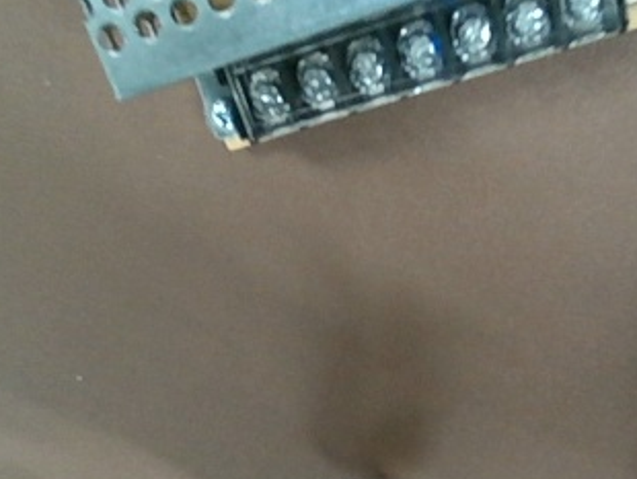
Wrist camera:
Input: More than 10 inches between the camera and the spot at pixel (568, 60)? (Y/N)
Output: N
Input: Looking at this photo, what's the depth of the spot at pixel (126, 381)? Give it in inches. Roughly is fine. Say it as you would aloud.
Output: Eight inches
Input: In this photo, does the spot at pixel (13, 227) lie less than 20 inches from the point the shot was taken from? (Y/N)
Output: Y
Input: Estimate depth: the spot at pixel (153, 354). Give it in inches. Roughly is fine. Say it as you would aloud.
Output: Seven inches
Input: depth from camera for the spot at pixel (605, 408)
Give it in inches. Roughly is fine. Say it as you would aloud.
Output: Seven inches
Input: Estimate depth: the spot at pixel (605, 175). Give it in inches. Roughly is fine. Say it as you would aloud.
Output: Six inches
